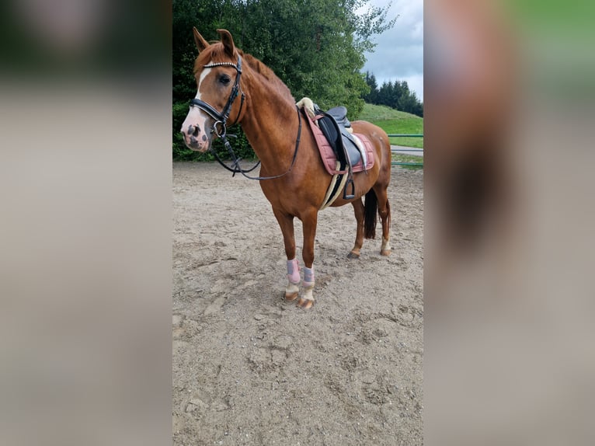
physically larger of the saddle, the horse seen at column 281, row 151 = horse
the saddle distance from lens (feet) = 9
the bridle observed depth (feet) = 7
